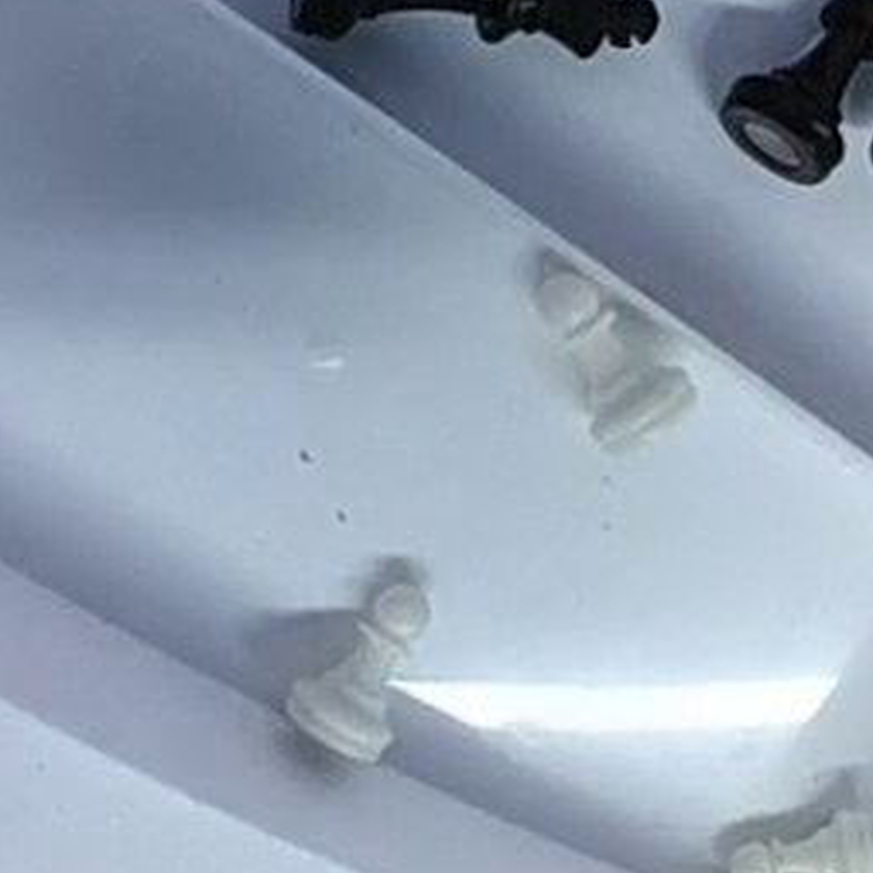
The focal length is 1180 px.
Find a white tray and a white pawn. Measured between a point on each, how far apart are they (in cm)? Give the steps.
White tray: pixel (1, 347), depth ≈ 14.2 cm
White pawn: pixel (337, 706), depth ≈ 15.4 cm
Difference in the image plane ≈ 6.5 cm
Depth difference = 15.4 - 14.2 = 1.2 cm
Total distance = √(difference in the image plane² + depth difference²) = √(6.5² + 1.2²) = 6.6 cm
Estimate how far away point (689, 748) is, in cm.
18.2
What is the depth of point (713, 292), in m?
0.164
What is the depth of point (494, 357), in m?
0.159
